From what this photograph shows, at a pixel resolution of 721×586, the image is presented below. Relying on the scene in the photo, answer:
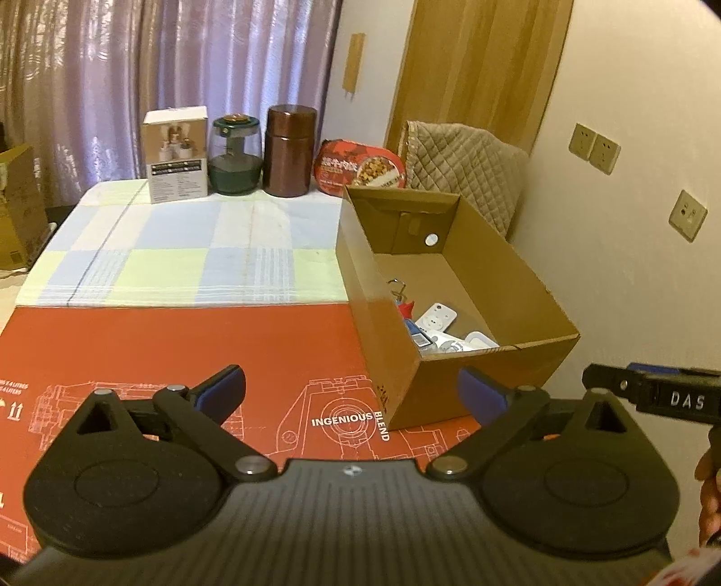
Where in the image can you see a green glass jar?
(237, 155)

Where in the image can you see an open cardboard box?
(376, 325)

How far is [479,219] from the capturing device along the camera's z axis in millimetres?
508

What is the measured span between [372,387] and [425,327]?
0.115m

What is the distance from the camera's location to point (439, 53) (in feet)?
2.165

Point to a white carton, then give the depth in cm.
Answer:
(178, 155), 57.5 cm

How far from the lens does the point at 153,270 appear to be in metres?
0.470

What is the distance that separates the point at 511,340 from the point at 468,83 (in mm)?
673

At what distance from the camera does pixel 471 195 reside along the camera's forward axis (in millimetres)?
882

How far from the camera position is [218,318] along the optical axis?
42.6 cm

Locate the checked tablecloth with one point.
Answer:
(180, 252)

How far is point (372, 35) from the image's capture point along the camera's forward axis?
0.820m

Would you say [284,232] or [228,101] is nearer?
[284,232]

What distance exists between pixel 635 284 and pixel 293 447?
83.0cm

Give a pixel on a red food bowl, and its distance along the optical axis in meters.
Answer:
(360, 166), 0.710 meters

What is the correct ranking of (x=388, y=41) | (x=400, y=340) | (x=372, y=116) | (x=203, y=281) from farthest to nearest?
1. (x=372, y=116)
2. (x=388, y=41)
3. (x=203, y=281)
4. (x=400, y=340)

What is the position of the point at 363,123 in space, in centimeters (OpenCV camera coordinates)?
(3.2, -49.9, 94.5)

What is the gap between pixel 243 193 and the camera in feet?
2.279

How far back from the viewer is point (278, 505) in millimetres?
49

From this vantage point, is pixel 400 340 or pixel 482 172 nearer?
pixel 400 340

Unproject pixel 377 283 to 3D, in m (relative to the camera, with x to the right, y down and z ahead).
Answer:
(0.026, -0.004, 0.351)

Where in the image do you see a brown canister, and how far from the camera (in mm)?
(288, 150), 653 mm

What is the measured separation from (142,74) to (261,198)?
1069 mm
